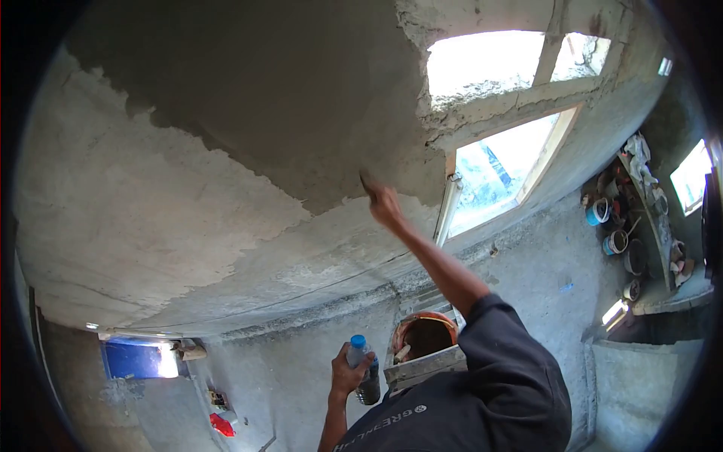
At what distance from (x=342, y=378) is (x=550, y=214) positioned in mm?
2985

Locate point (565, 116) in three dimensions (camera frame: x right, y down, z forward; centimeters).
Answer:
(88.9, -48.5, 64.9)

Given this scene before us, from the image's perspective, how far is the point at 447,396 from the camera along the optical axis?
10.56 inches

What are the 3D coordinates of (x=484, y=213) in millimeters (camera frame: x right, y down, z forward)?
(960, -97, 1698)

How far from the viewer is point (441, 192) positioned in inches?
35.47

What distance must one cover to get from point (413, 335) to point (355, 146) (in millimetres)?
902

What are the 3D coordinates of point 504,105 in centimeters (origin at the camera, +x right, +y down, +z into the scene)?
(40.0, -34.6, 51.2)

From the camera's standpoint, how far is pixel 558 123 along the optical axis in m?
0.729

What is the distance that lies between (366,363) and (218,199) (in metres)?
0.515

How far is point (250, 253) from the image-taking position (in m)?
0.817

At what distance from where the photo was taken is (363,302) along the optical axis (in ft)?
8.454

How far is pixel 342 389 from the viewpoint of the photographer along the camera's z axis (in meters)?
0.395

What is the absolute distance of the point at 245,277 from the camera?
101.0cm

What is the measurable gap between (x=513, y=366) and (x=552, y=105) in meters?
0.832

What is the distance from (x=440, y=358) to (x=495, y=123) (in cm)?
80.0

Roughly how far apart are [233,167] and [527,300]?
9.209 ft

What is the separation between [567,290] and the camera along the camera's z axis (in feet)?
6.221

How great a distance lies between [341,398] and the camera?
38.7 cm
